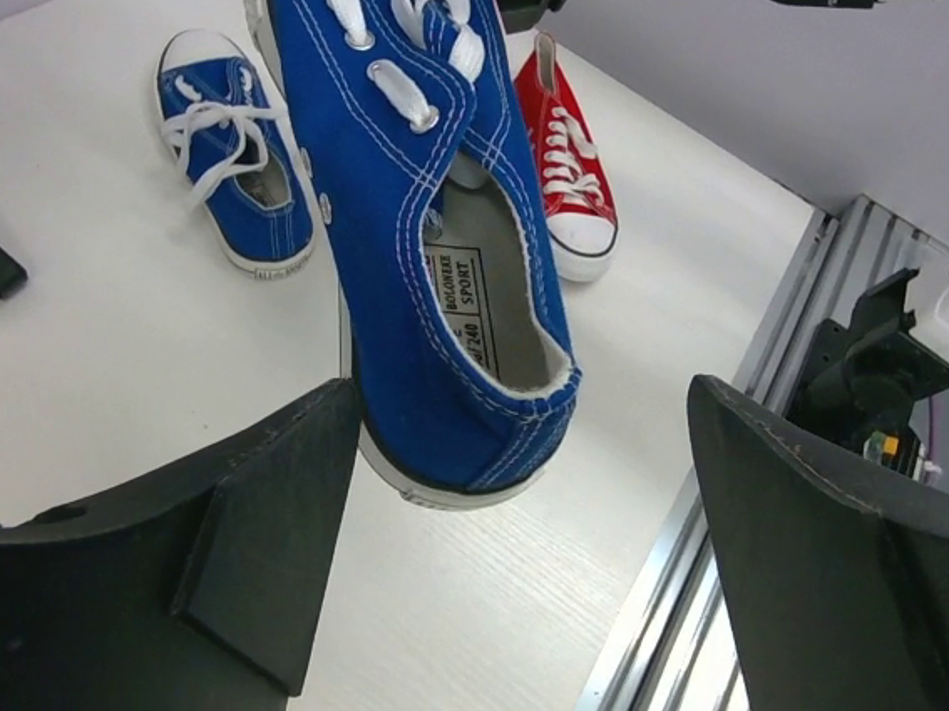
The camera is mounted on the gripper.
Operator: The red shoe @ [581, 209], relative to the gripper: left side or right side?
1) right
2) left
Robot: 1
Operator: Forward gap along the approach axis between gripper tips and the red shoe @ [581, 209]?
1) 0.164 m
2) 0.349 m
3) 0.077 m
4) 0.742 m
Robot: 2
Operator: How should I move, left or right, to get my gripper in line with the blue shoe @ [225, 134]?
1) left
2) right
Robot: 1
Operator: how far forward must the claw go to be level with the blue shoe @ [225, 134]
1) 0.326 m
2) 0.116 m
3) 0.194 m
4) 0.069 m
Robot: 1
